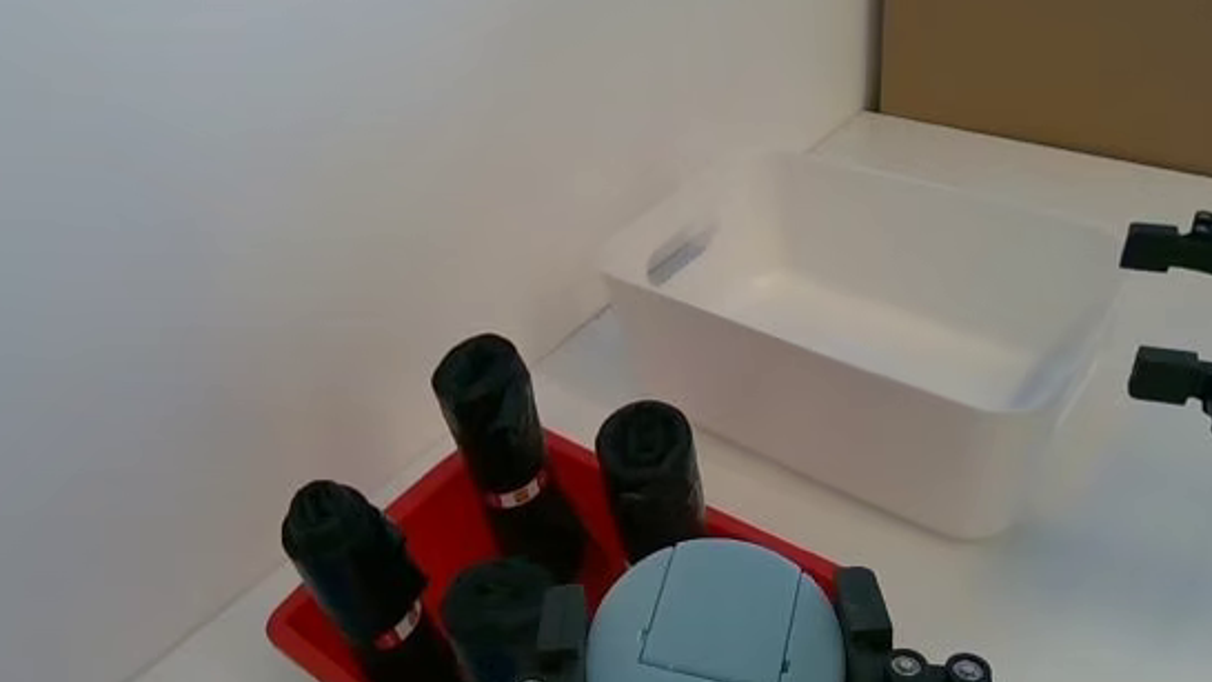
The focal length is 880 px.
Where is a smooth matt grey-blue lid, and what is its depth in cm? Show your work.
Position in the image: (715, 658)
Endpoints: (589, 677), (841, 655)
Apparent size = sqrt((841 - 589)^2 + (677 - 655)^2) = 253 px
Real size: about 4.9 cm
Distance = focal length * real size / apparent size = 880 * 4.9 / 253 = 17.0 cm
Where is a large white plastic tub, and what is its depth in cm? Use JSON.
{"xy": [806, 392], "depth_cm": 50.1}
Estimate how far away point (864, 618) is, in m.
0.167
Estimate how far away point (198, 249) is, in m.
0.448
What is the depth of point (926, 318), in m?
0.656
